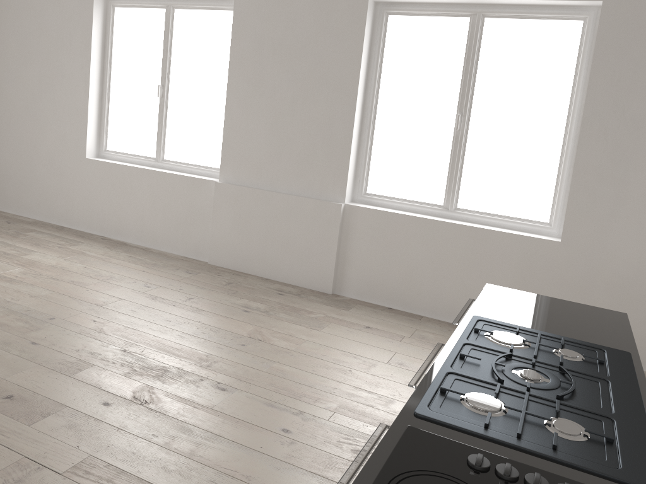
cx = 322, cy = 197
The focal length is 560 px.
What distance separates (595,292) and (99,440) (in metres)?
3.48

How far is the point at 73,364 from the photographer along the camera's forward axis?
3.20 meters

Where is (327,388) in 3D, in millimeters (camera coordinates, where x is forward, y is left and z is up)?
(3250, -24, -1115)

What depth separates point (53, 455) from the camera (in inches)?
94.1

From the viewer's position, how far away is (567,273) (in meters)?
4.23

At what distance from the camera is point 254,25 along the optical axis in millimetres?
5167

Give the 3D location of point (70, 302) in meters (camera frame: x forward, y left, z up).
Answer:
(4.13, 1.87, -0.78)

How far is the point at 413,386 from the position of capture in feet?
5.14

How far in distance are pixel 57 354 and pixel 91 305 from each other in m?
0.83

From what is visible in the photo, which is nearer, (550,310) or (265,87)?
(550,310)

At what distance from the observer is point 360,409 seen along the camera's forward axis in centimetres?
306

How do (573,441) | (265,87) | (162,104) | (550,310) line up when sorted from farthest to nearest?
(162,104) > (265,87) > (550,310) > (573,441)

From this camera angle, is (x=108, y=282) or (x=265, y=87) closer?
(x=108, y=282)

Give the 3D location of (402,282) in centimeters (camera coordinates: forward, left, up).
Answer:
(478, -68, -73)

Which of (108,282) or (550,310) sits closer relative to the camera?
(550,310)

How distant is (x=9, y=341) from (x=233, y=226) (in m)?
2.31

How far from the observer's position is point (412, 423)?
1.28 m

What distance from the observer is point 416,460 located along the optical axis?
1.12 m

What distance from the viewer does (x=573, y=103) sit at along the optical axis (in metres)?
4.27

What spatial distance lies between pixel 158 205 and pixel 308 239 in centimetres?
180

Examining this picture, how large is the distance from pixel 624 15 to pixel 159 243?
15.3 ft

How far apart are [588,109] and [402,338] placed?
216 centimetres

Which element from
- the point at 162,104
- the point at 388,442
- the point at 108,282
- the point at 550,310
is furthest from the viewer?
the point at 162,104
